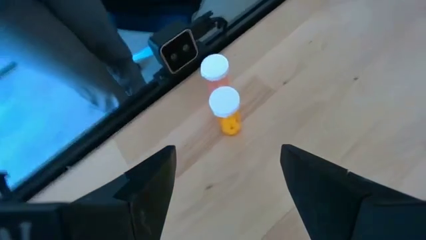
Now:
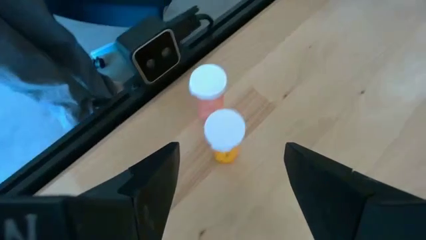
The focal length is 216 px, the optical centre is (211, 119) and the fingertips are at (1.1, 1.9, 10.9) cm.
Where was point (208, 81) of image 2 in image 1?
[215, 65]
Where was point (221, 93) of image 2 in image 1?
[225, 74]
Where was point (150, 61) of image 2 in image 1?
[173, 54]
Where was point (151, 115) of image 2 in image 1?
[173, 99]
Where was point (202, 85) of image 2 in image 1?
[211, 69]
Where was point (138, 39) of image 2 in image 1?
[164, 37]
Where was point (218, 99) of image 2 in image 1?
[223, 81]
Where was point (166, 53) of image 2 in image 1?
[186, 48]
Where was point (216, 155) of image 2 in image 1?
[223, 127]
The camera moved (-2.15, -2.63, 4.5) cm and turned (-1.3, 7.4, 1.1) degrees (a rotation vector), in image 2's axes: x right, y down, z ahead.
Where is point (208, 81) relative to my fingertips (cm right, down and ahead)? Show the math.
Same point in image 1: (215, 65)
Lens distortion: small
Corrected for the turn = (215, 65) rotated by (1.3, -7.4, -1.1) degrees = (186, 60)
Disparity in x = 186 - 208 = -22 px
Pixels from centre = 186 - 211 = -25 px
Depth = (focal length * move right - pixels from centre * move ahead) / disparity = (216 * (-2.15) - (-25) * 4.5) / (-22) = (-464.4 - (-112.5)) / (-22) = -351.9 / (-22) = 16.0 cm
Right of the camera = (x - centre x) * depth / focal length = (208 - 211) * 16.0 / 216 = -0.2 cm
Down from the camera = (y - centre y) * depth / focal length = (81 - 119) * 16.0 / 216 = -2.8 cm
Offset = (right, down, depth) - fingertips = (-0.2, -2.8, 16.0) - (1.1, 1.9, 10.9) = (-1.3, -4.7, 5.1) cm
Between the fingers? no
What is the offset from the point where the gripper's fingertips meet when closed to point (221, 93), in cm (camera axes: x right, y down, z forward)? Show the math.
Same point in image 1: (225, 74)
Lens distortion: small
Corrected for the turn = (225, 74) rotated by (1.3, -7.4, -1.1) degrees = (196, 69)
Disparity in x = 196 - 221 = -25 px
Pixels from centre = 196 - 211 = -15 px
Depth = (focal length * move right - pixels from centre * move ahead) / disparity = (216 * (-2.15) - (-15) * 4.5) / (-25) = (-464.4 - (-67.5)) / (-25) = -396.9 / (-25) = 15.9 cm
Right of the camera = (x - centre x) * depth / focal length = (221 - 211) * 15.9 / 216 = 0.7 cm
Down from the camera = (y - centre y) * depth / focal length = (93 - 119) * 15.9 / 216 = -1.9 cm
Offset = (right, down, depth) - fingertips = (0.7, -1.9, 15.9) - (1.1, 1.9, 10.9) = (-0.4, -3.8, 5.0) cm
Between the fingers? no
